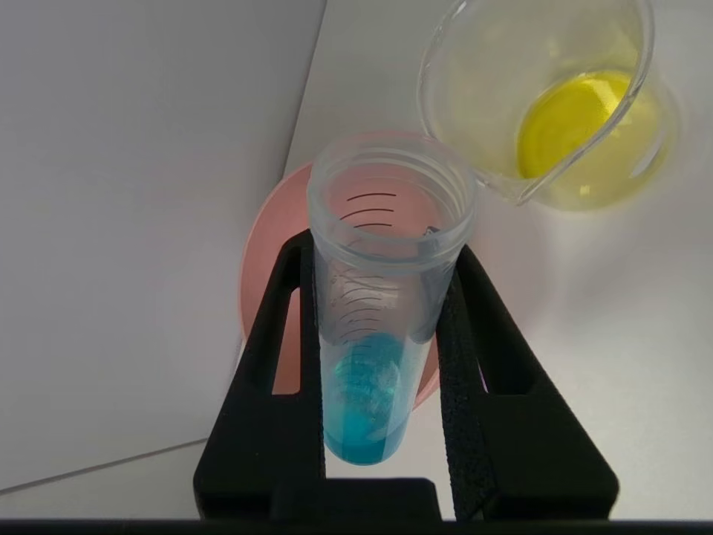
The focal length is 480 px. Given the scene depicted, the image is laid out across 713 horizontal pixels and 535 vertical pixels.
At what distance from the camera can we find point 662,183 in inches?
9.29

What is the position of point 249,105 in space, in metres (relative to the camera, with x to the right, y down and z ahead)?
(-0.078, -0.118, 0.343)

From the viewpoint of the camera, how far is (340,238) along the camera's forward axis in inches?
3.88

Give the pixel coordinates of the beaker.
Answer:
[544,104]

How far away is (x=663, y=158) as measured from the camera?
0.236 meters

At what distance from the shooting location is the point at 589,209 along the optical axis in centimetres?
25.3

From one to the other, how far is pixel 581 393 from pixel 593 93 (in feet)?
0.505

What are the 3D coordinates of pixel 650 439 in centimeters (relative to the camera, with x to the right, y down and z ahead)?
(13.9, 8.2, 23.5)

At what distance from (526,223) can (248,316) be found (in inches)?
6.77

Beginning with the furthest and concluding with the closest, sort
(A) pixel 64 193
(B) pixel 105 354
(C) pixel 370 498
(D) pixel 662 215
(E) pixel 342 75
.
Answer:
1. (E) pixel 342 75
2. (B) pixel 105 354
3. (A) pixel 64 193
4. (D) pixel 662 215
5. (C) pixel 370 498

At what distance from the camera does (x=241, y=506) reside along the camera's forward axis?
0.213ft

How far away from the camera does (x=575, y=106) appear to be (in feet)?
0.835

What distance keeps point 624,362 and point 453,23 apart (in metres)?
0.179

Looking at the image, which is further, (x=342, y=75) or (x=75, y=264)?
(x=342, y=75)

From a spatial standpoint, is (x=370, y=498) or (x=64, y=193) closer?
(x=370, y=498)

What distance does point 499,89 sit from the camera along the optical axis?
11.18 inches

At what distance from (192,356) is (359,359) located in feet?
0.926

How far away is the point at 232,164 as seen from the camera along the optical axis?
34.6cm
